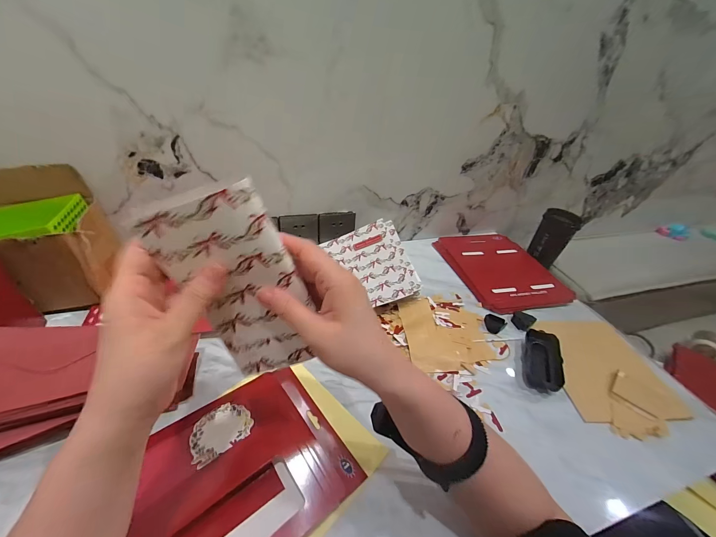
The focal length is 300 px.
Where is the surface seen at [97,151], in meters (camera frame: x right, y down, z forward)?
(-0.414, -0.186, 0.481)

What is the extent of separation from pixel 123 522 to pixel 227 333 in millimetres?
147

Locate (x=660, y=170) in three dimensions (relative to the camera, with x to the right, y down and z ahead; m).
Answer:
(0.881, -0.285, 0.880)

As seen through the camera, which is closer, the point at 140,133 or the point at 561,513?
the point at 561,513

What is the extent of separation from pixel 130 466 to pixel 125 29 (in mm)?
545

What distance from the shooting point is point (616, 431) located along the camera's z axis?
0.44 m

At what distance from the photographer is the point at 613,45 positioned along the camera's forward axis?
617mm

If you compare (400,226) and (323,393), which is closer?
(323,393)

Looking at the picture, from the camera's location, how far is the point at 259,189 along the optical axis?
0.59m

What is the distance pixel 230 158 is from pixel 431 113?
1.333 ft

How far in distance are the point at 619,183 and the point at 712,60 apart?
30.1cm

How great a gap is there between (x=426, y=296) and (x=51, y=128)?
0.67 metres

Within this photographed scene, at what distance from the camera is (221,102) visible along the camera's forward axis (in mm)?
499

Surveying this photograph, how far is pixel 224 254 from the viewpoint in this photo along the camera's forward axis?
0.23 metres

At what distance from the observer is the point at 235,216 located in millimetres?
211

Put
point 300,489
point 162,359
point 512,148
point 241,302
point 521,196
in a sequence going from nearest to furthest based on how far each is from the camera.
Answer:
point 162,359, point 241,302, point 300,489, point 512,148, point 521,196

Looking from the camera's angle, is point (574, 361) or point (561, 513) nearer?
point (561, 513)

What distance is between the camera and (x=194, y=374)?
429 millimetres

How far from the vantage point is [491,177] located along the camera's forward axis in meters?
0.74

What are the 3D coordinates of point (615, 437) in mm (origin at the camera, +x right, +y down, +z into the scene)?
(372, 244, 436)

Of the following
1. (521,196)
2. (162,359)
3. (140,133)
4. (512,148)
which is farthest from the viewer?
(521,196)

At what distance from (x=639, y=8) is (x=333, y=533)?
39.52 inches

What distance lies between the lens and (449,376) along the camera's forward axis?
1.586ft
